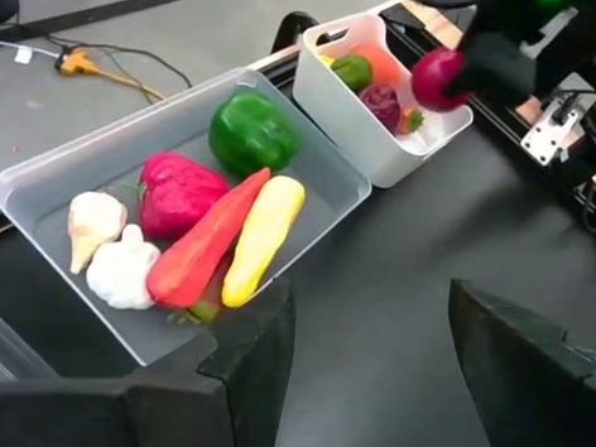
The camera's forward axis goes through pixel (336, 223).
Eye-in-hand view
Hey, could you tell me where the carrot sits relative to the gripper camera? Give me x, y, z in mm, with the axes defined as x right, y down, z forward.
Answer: [-100, 12, 322]
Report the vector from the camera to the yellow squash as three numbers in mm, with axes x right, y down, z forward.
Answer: [-62, 13, 334]
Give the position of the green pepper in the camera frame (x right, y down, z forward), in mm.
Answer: [-78, -84, 380]
